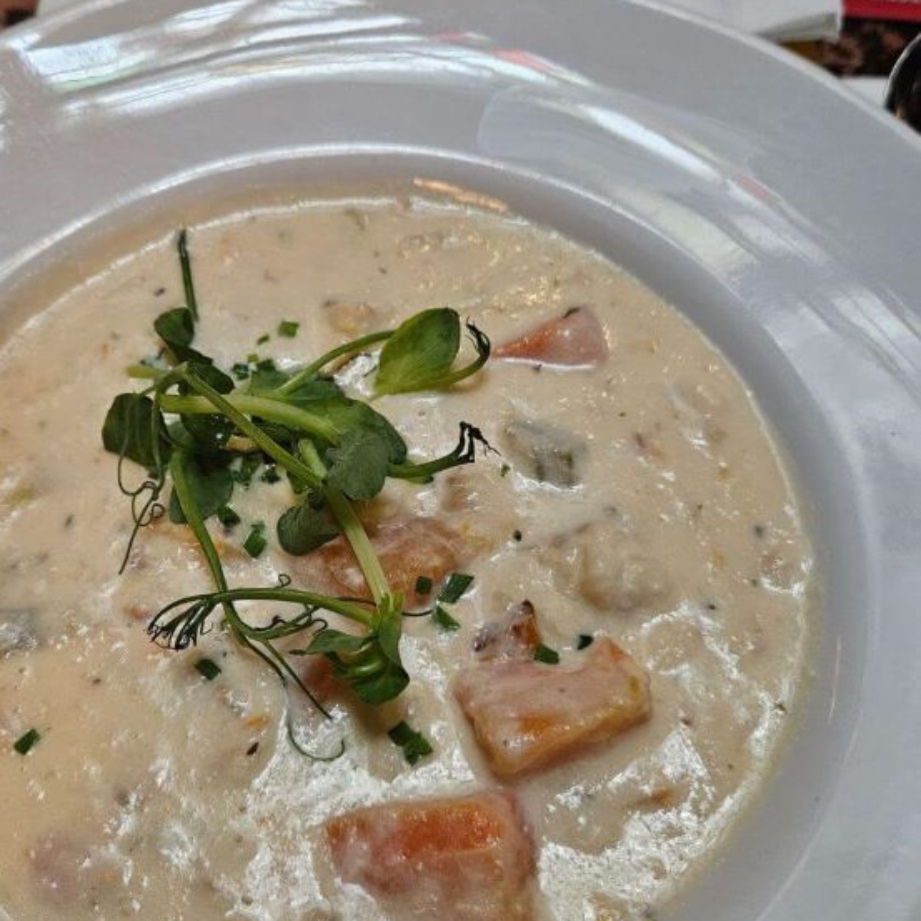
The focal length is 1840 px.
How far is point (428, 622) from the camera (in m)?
0.350
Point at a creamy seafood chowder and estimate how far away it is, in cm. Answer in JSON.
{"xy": [337, 620], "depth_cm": 35.2}
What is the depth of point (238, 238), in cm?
40.6
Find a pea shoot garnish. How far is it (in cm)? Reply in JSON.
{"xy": [318, 478], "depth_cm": 34.6}
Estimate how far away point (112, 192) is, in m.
0.397
